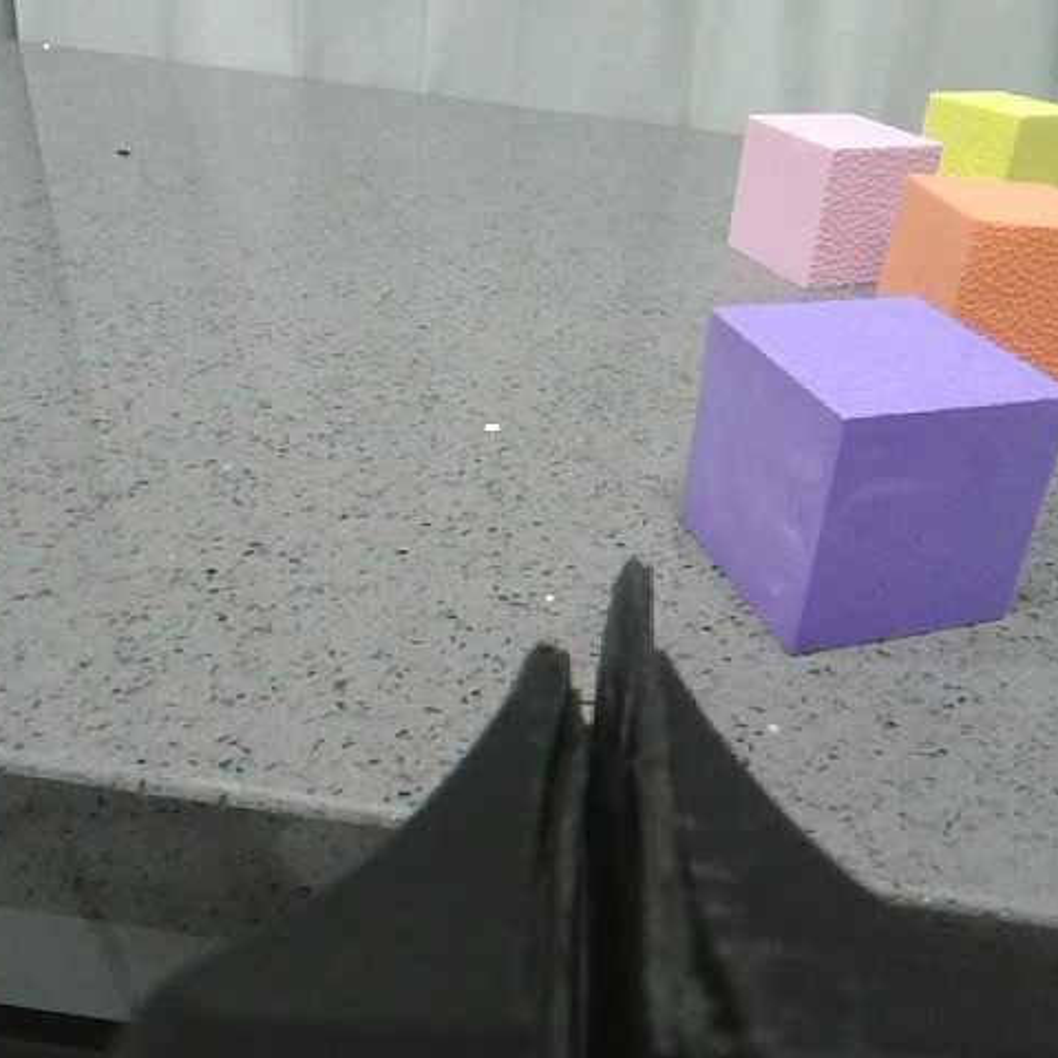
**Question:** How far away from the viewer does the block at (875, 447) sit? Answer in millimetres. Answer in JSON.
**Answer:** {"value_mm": 220}

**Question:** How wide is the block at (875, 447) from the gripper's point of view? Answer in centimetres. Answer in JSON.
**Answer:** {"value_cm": 8.2}

